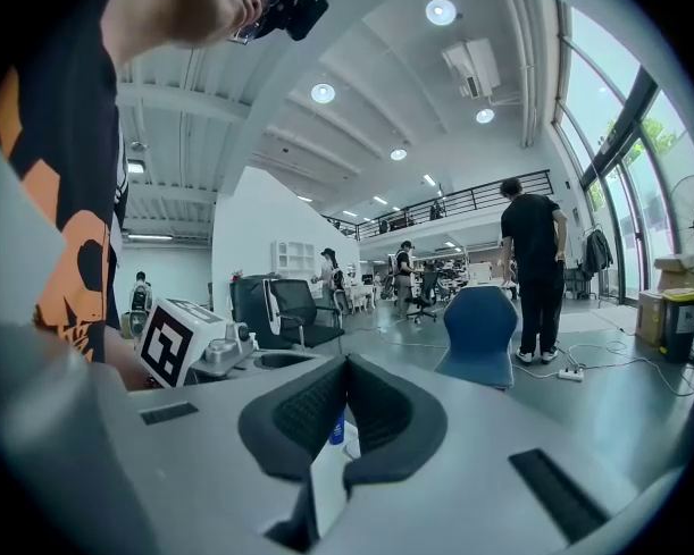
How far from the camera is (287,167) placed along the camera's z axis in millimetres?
5747

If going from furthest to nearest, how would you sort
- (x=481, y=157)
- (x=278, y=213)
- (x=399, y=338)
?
(x=481, y=157) → (x=278, y=213) → (x=399, y=338)

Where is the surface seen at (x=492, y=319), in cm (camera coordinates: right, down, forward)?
(86.3, 26.2, 82.8)

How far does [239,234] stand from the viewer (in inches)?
99.23

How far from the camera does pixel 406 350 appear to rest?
2001 millimetres

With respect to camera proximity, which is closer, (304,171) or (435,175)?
(435,175)

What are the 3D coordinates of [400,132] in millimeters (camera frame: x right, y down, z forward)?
(1758, -4826, 4474)

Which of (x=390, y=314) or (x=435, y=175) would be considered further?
(x=435, y=175)

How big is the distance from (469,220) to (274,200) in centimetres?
547.2

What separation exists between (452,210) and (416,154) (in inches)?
103.98

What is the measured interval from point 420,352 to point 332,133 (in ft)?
21.571

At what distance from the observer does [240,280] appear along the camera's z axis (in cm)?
201.0

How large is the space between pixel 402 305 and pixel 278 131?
6223mm

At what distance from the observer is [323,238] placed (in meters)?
4.407

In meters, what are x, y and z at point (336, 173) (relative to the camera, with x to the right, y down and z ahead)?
(-0.471, -4.570, 6.774)

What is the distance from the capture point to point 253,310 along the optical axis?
2.028 metres

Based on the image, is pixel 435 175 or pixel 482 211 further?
pixel 435 175

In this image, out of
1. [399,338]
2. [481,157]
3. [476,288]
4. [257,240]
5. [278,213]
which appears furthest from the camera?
[481,157]

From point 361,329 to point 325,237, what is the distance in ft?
8.560

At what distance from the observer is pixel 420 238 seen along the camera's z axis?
5.857 m

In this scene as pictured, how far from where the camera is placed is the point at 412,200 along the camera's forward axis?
7.698 m

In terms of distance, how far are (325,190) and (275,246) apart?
19.297 ft

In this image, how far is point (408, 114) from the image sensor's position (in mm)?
3780
